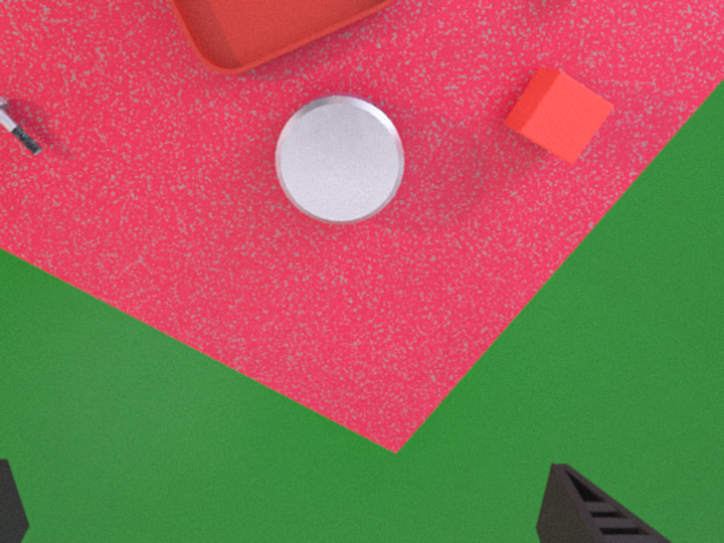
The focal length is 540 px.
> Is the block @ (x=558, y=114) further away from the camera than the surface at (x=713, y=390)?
no
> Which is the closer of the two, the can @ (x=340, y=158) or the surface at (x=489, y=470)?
The can @ (x=340, y=158) is in front.
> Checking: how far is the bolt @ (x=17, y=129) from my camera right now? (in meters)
That's 0.363m.
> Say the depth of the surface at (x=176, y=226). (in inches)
Somewhere near 15.9in.
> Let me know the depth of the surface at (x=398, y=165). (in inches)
Looks like 13.9in.
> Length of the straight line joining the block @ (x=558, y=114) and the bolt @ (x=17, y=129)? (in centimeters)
Roughly 35.5cm in a straight line.
